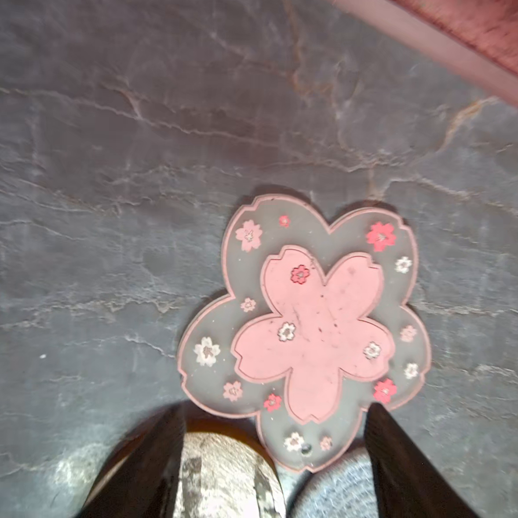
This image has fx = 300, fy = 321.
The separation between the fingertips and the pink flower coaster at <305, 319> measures 8.1 centimetres.
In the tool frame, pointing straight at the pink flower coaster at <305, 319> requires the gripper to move down.
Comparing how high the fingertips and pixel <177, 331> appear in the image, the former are lower.
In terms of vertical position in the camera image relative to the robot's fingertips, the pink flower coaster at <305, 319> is further up.
